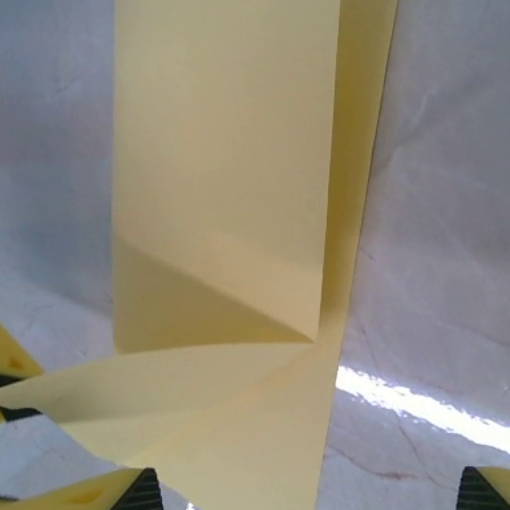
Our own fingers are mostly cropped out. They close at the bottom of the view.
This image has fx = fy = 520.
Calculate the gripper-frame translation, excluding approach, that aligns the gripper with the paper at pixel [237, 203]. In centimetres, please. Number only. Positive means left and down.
(2.0, -3.0)
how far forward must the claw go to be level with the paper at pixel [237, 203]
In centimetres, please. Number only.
8.0
